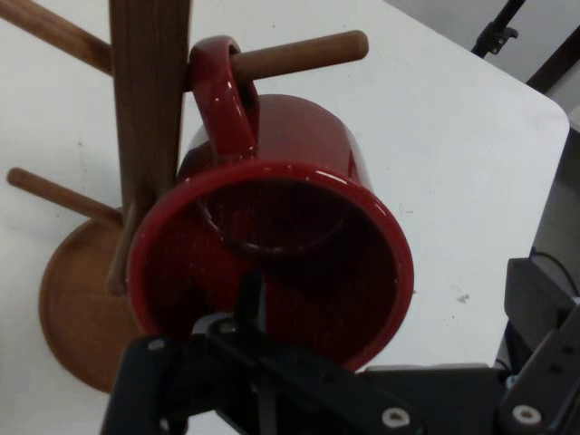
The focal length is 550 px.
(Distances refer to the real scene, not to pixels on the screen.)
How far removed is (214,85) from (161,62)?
0.058ft

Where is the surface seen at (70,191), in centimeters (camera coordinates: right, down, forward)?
(-11.0, -1.3, 27.6)

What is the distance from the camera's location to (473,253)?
0.512 metres

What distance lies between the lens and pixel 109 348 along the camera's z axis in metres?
0.388

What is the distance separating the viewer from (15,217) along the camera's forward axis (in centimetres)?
42.5

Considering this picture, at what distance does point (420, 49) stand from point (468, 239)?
0.754ft

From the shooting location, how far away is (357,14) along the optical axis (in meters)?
0.613

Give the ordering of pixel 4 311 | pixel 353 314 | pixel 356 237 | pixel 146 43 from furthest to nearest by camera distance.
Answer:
pixel 4 311
pixel 356 237
pixel 353 314
pixel 146 43

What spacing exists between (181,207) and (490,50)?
2.334ft

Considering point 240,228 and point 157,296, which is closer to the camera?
point 157,296

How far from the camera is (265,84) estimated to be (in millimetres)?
542

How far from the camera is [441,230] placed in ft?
1.690

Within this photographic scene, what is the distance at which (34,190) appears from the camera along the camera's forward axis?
26.5cm

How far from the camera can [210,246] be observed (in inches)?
10.57

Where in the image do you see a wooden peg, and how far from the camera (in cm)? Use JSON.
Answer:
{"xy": [308, 52], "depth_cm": 17.1}

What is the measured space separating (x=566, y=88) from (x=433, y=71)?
57.5cm

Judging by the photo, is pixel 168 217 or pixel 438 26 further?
pixel 438 26

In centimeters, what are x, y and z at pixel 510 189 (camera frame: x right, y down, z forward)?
(22.1, -2.7, 55.6)
